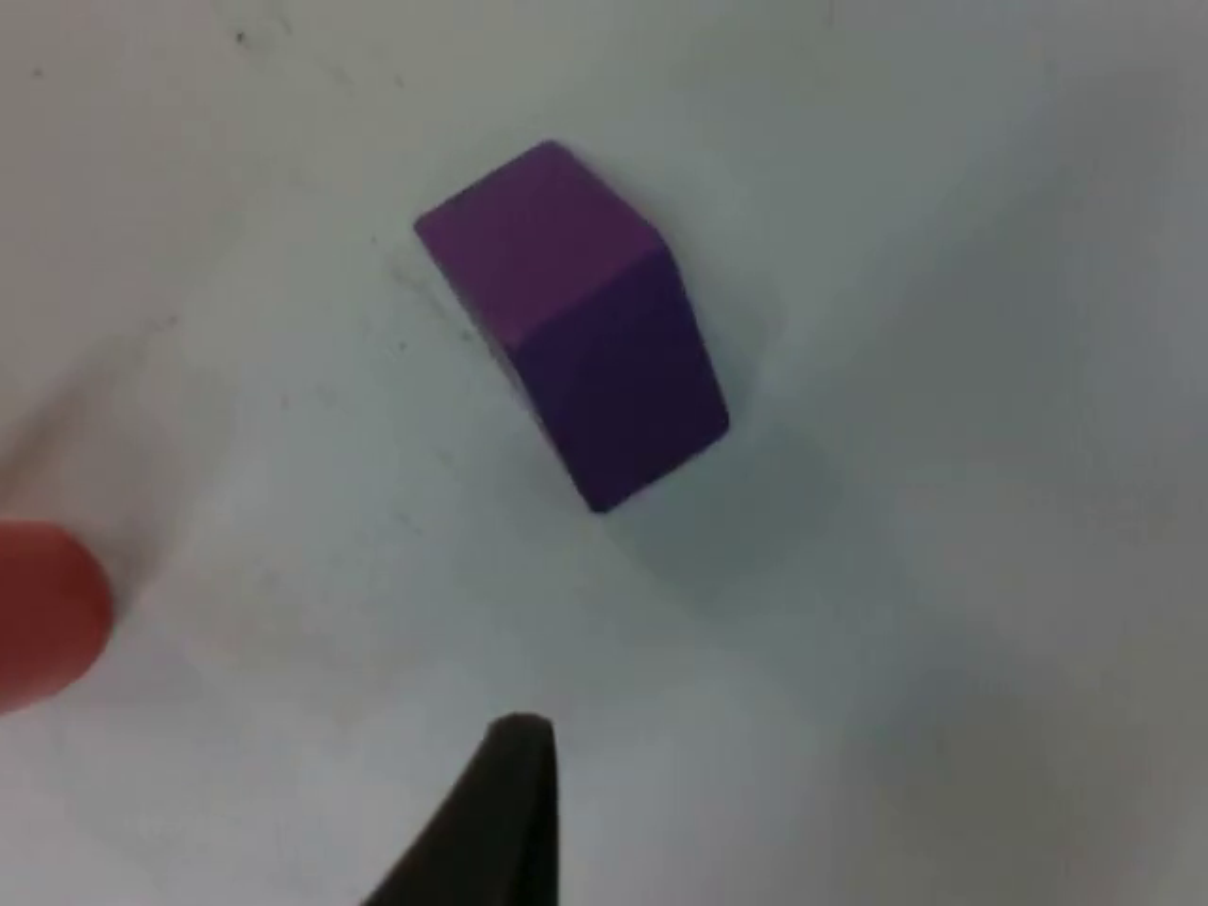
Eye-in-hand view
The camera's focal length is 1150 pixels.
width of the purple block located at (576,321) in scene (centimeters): 3
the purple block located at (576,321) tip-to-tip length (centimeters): 6
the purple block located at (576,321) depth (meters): 0.17
